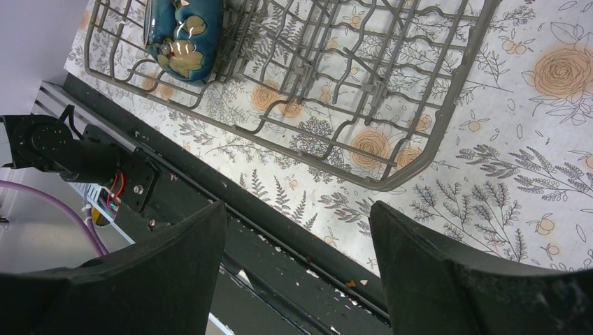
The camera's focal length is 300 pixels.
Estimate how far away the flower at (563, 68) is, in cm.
25.7
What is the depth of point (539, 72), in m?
0.256
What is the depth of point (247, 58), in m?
0.386
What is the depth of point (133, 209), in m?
0.446
